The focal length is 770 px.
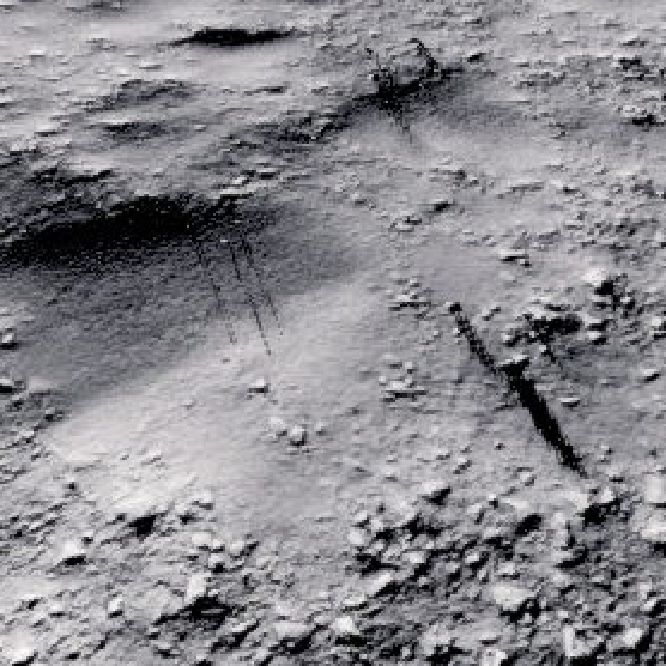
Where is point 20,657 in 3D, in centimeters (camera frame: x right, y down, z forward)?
(-67, 68, 164)

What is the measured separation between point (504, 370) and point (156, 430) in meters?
0.98

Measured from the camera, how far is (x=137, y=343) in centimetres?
240

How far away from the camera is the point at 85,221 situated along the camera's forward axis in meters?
2.77

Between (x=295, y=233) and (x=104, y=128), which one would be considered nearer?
(x=295, y=233)

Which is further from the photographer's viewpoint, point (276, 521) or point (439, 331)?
point (439, 331)

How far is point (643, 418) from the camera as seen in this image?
7.28ft

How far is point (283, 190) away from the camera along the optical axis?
2.91 metres

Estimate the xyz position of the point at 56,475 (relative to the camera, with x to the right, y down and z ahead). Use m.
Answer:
(-0.75, 0.38, 2.04)

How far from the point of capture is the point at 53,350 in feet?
7.83

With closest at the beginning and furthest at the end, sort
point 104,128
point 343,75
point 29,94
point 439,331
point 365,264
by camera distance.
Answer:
point 439,331 < point 365,264 < point 104,128 < point 29,94 < point 343,75

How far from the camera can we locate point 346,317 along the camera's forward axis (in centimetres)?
241

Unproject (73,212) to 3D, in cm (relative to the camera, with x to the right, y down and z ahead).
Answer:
(-101, -47, 281)

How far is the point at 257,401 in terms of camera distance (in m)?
2.15

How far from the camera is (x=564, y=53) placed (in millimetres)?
4157

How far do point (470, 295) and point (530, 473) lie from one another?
2.15 ft

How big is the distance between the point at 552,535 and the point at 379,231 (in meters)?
1.20

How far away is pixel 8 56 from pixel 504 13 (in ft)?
9.61

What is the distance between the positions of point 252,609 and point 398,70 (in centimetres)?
294

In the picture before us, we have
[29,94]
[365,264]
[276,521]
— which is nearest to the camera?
[276,521]

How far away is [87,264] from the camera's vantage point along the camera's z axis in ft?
8.62

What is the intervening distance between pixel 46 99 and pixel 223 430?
2.20 m

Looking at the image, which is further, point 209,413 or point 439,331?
point 439,331
